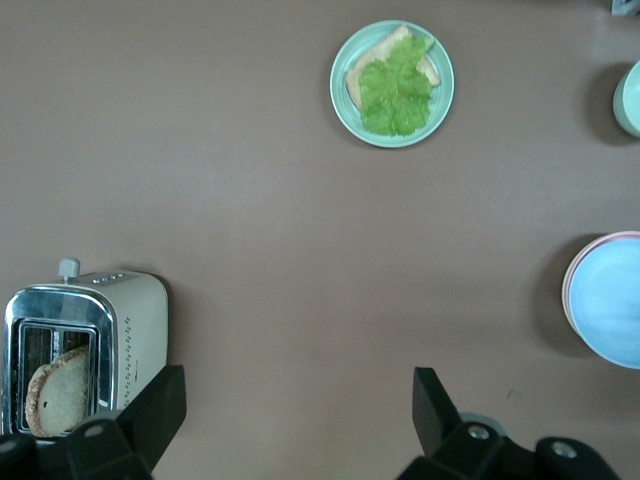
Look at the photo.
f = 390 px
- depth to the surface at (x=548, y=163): 64.4 cm.
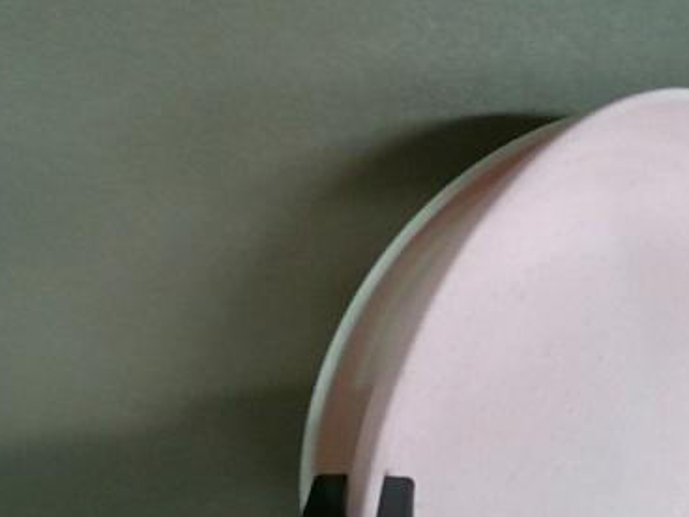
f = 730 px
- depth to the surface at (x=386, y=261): 18.0 cm.
